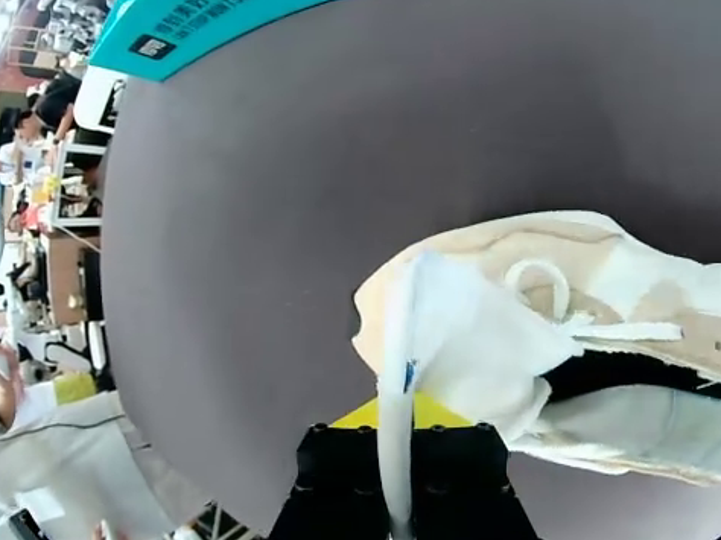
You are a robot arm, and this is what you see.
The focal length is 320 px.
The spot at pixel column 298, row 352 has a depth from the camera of 24.8 cm.
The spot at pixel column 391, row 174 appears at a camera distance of 20.1 cm.
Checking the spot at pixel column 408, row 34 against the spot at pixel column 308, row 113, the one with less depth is the spot at pixel column 408, row 34.
